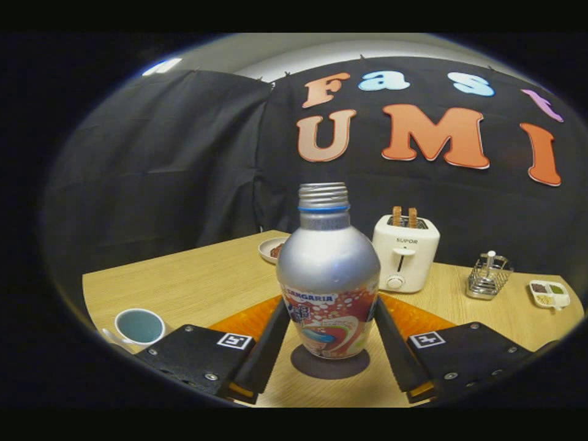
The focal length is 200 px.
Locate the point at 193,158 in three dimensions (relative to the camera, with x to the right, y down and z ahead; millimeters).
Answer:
(-431, -298, 734)

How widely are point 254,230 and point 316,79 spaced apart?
900 millimetres

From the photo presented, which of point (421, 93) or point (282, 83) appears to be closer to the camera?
point (421, 93)

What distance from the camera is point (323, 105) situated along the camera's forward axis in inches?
28.96

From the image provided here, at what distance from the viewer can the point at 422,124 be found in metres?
0.507

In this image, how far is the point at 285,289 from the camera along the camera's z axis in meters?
0.113

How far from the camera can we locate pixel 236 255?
1.772 ft

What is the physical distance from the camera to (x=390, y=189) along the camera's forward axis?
643mm

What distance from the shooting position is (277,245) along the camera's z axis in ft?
1.950

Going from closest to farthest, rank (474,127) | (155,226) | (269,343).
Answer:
(269,343), (474,127), (155,226)

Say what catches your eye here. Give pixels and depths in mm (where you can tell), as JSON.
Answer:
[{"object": "small divided dish", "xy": [550, 293]}, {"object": "dark round coaster", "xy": [331, 362]}, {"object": "small plate", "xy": [272, 250], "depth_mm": 550}, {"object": "table", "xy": [199, 285], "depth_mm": 366}, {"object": "white cup", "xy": [139, 326]}, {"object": "white toaster", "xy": [406, 252], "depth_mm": 314}]

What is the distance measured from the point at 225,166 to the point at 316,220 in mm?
859

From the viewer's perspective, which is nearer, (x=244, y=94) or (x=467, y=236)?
(x=467, y=236)

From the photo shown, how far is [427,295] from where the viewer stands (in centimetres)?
32.1

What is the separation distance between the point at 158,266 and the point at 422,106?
99.0 centimetres

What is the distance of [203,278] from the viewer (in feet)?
1.302

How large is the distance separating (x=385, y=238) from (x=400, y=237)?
0.092 feet

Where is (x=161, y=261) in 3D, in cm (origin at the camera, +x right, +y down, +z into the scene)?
(-37.3, 12.2, 45.5)
